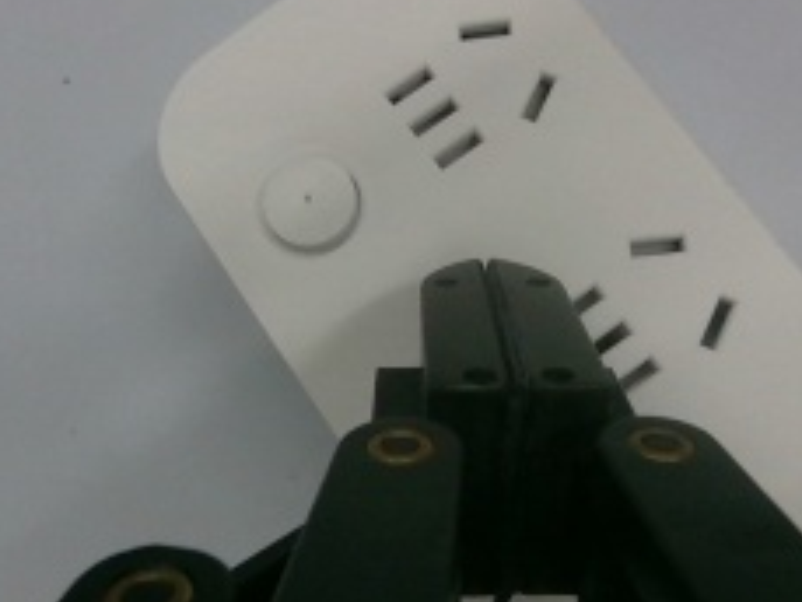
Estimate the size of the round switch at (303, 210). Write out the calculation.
Actual size ~ 1.4 cm
Opposite edges: (276, 237), (346, 168)
Size in the image = sqrt((346 - 276)**2 + (237 - 168)**2) = 98 px
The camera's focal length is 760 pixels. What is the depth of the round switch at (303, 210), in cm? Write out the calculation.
Depth = focal length * actual size / size in the image = 760 * 1.4 / 98 = 10.9 cm
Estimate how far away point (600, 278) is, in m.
0.109
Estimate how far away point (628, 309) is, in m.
0.108
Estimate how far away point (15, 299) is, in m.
0.149
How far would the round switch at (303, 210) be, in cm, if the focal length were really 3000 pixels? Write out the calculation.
Depth = focal length * actual size / size in the image = 3000 * 1.4 / 98 = 42.9 cm
